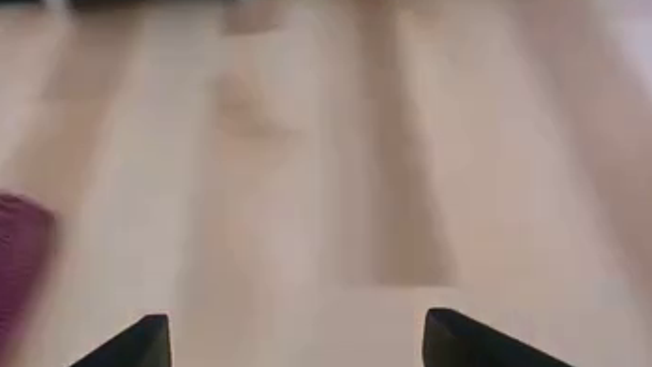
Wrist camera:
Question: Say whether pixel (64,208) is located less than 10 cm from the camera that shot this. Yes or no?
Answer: No.

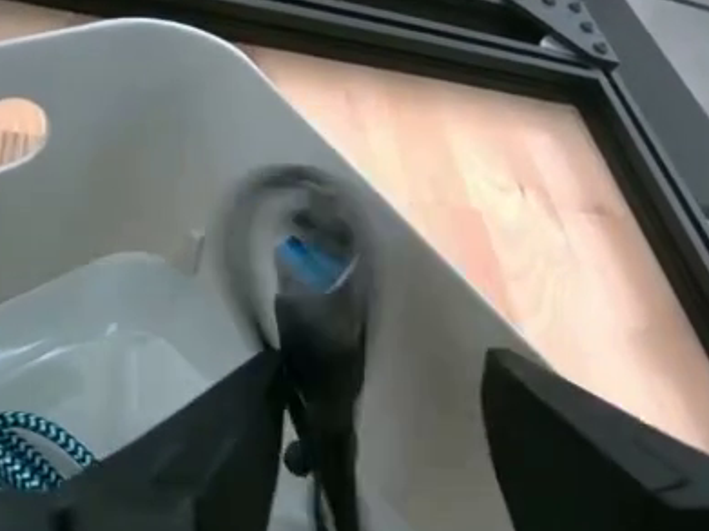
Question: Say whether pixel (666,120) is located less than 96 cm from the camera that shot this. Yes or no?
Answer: No.

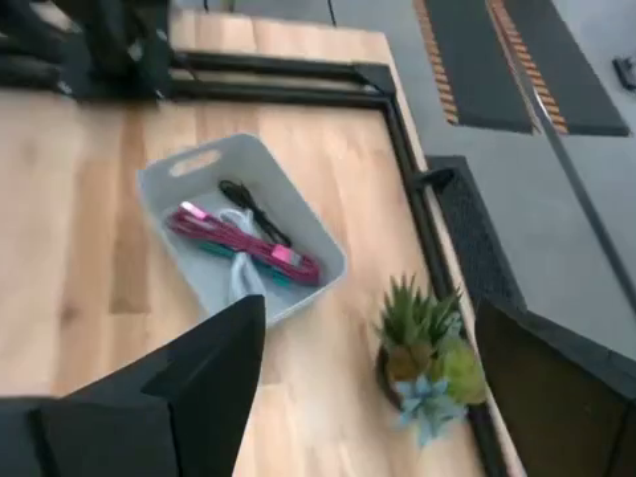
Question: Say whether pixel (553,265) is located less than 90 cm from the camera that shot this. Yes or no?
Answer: No.

